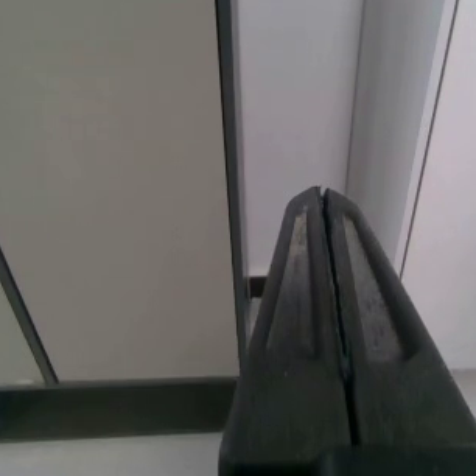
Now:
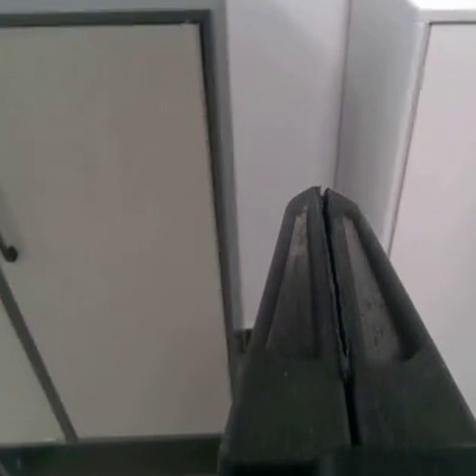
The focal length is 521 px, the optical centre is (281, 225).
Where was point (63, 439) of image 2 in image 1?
[41, 381]
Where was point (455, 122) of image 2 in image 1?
out of view
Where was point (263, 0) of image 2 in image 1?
out of view
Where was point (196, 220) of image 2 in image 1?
[197, 75]
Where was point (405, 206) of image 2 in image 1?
[455, 59]
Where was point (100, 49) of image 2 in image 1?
out of view
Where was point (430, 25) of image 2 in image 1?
out of view
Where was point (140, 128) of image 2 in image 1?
out of view
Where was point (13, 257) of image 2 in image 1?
out of view
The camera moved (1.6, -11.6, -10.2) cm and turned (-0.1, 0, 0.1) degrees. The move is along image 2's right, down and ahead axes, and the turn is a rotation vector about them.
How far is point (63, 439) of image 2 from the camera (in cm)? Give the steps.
Same point in image 1: (41, 381)
Lens distortion: small
Without the rotation = (41, 381) rotated by (0.1, 0, -0.1) degrees = (41, 380)
Disparity in y = 380 - 439 = -59 px
Pixels from centre = 380 - 225 = 155 px
Depth = (focal length * move down - pixels from centre * move ahead) / disparity = (521 * (-11.6) - 155 * (-10.2)) / (-59) = (-6043.6 - (-1581)) / (-59) = -4462.6 / (-59) = 75.6 cm
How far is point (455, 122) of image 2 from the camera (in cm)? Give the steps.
Same point in image 1: out of view, so can't triangulate
Estimated depth ≈ 46.6 cm
